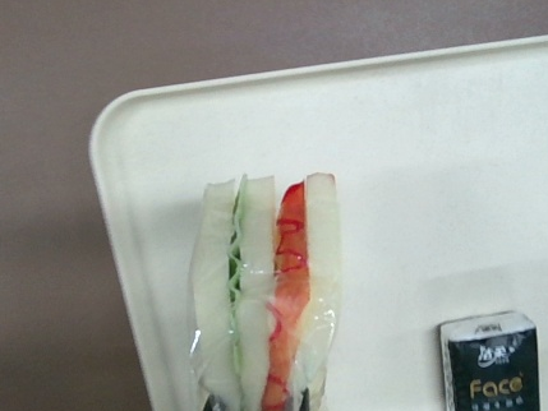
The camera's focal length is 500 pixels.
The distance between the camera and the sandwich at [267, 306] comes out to six inches.
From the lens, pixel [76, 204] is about twelve inches away.
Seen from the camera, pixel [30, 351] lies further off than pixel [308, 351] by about seven inches.
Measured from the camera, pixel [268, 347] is six inches away.
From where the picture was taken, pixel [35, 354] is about thirteen inches away.
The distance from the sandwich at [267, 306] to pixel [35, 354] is nine inches.
